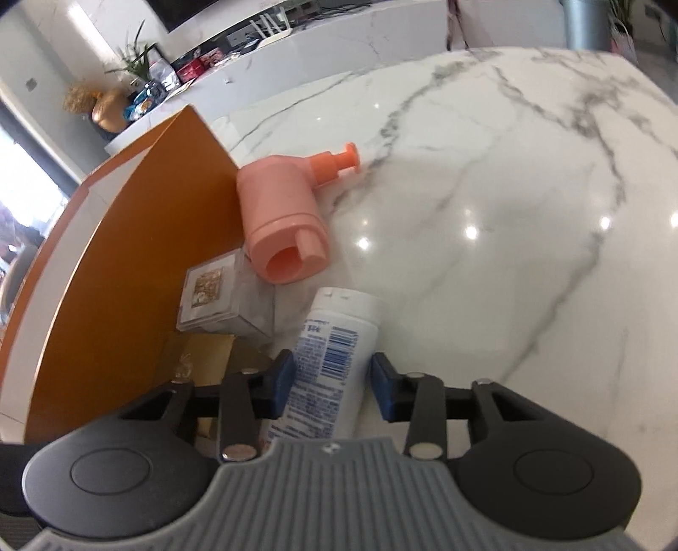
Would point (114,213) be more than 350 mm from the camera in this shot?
No.
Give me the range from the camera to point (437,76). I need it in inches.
12.6 in.
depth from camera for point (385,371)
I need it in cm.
10.8 cm.
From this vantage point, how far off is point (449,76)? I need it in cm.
31.1 cm.
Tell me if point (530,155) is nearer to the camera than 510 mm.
Yes.
